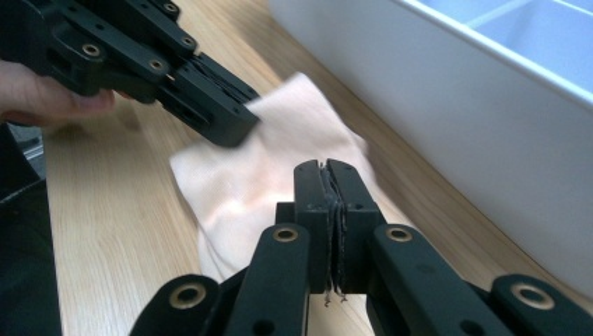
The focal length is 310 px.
Say the depth of point (382, 66). I need it in cm. -> It's 14.7 cm away.
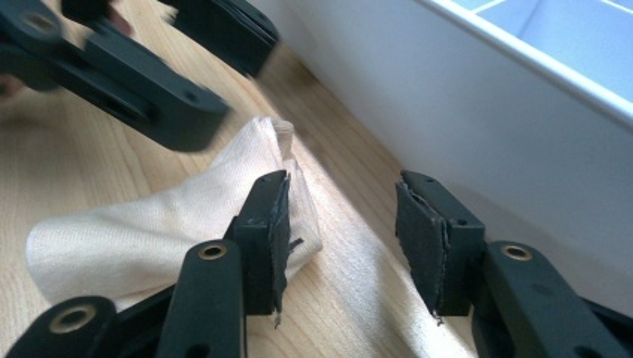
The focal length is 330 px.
Say the depth of point (423, 120). I need it in cm. -> It's 11.0 cm away.
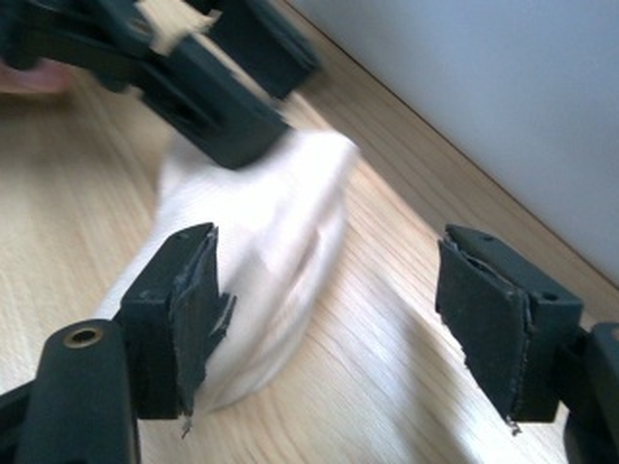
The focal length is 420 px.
Say the depth of point (182, 217). I need it in cm. -> It's 10.6 cm away.
